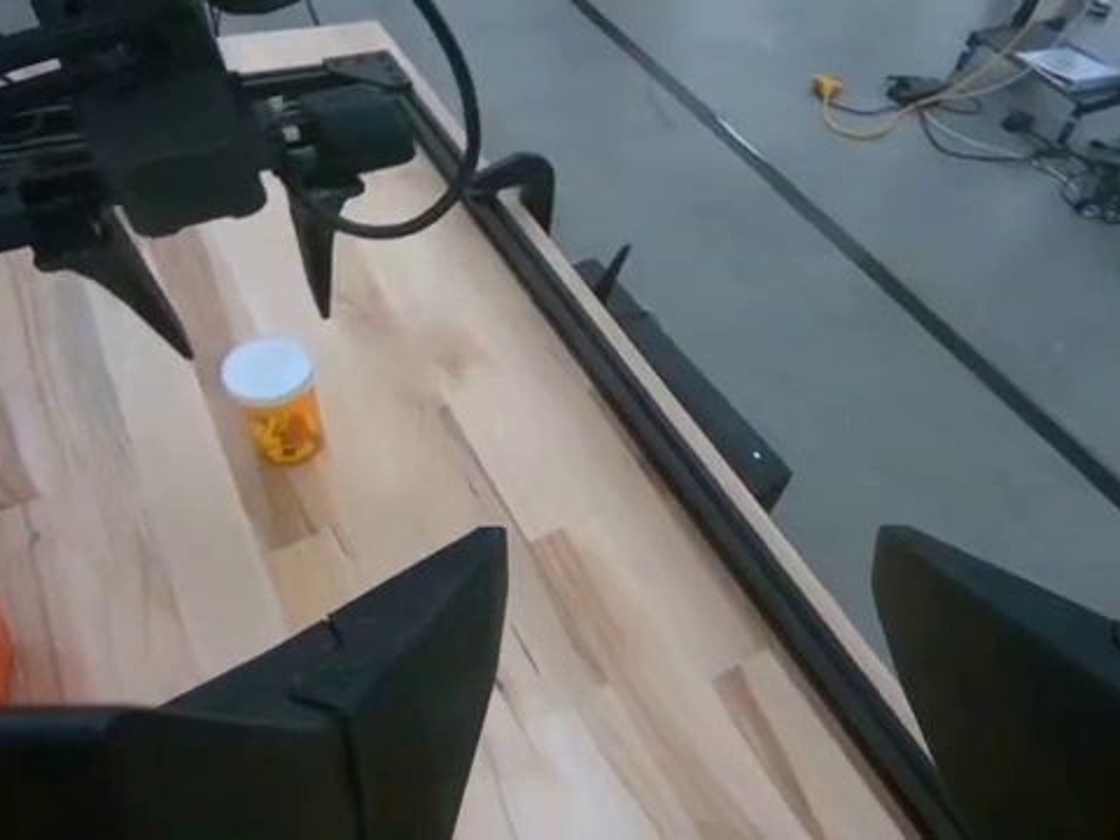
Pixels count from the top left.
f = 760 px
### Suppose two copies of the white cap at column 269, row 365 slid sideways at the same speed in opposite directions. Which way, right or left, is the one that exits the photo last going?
right

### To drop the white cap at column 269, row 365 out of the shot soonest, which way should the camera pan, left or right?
right

